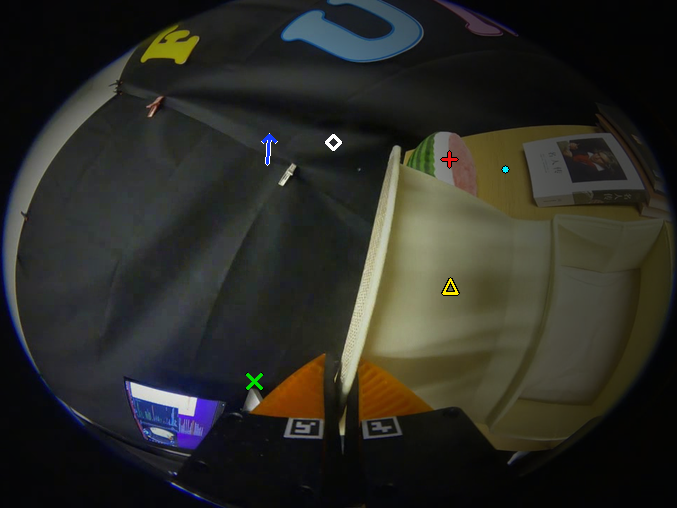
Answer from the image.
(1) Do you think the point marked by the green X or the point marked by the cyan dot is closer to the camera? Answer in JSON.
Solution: {"value": "point marked by the cyan dot"}
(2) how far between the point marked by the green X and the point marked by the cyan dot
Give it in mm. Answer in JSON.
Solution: {"value_mm": 1135}
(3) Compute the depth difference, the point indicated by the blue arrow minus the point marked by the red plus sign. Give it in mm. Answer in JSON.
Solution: {"value_mm": 376}
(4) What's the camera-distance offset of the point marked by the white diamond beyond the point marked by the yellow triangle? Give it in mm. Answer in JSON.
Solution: {"value_mm": 556}
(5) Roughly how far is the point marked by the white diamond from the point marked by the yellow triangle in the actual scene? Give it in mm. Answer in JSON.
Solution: {"value_mm": 753}
